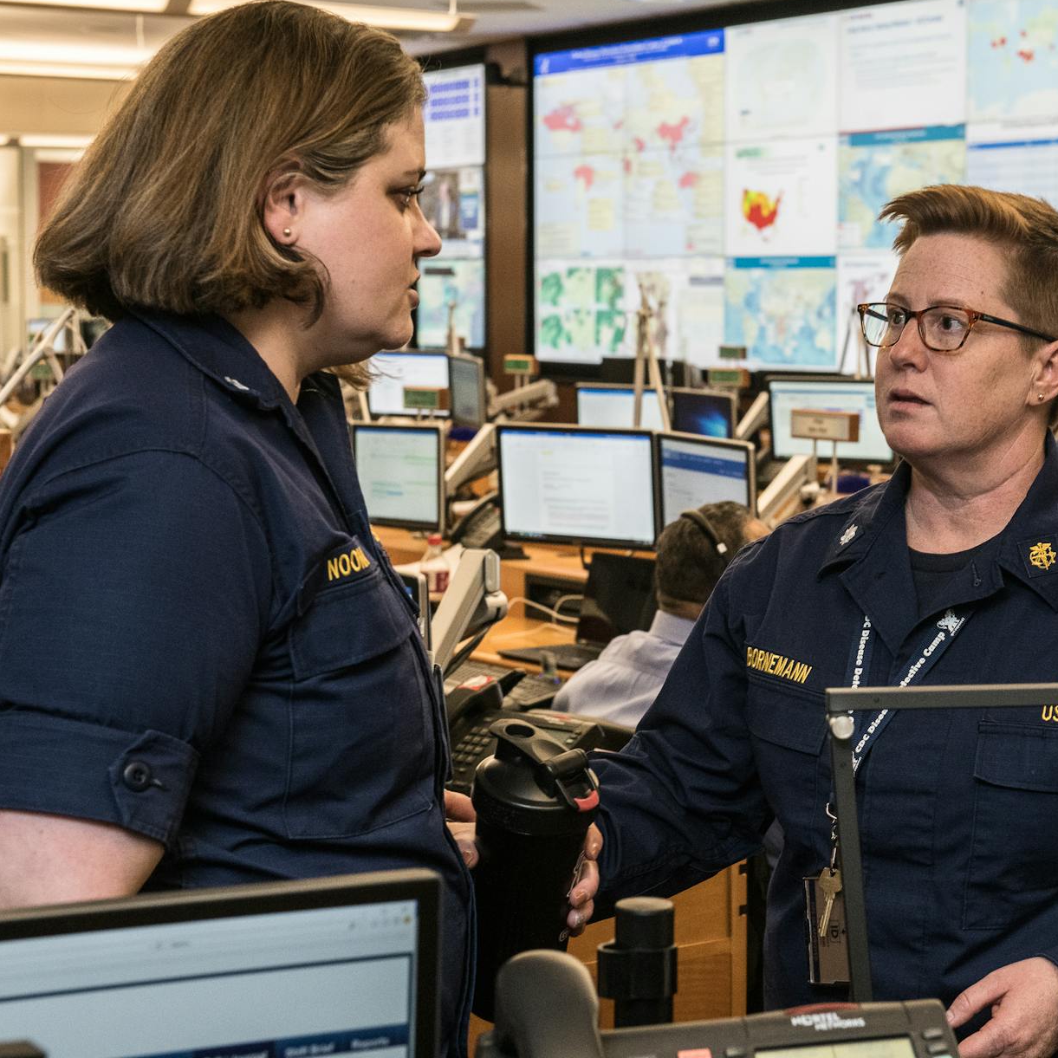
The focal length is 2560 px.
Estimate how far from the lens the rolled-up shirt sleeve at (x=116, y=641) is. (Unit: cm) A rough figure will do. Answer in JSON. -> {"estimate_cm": 165}
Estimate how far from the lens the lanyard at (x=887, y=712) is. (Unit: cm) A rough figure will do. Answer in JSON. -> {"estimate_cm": 212}
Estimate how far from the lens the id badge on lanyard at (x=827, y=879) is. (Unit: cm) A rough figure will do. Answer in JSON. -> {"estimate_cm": 204}
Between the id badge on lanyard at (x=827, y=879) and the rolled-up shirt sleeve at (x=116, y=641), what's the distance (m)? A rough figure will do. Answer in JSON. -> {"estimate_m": 0.66}
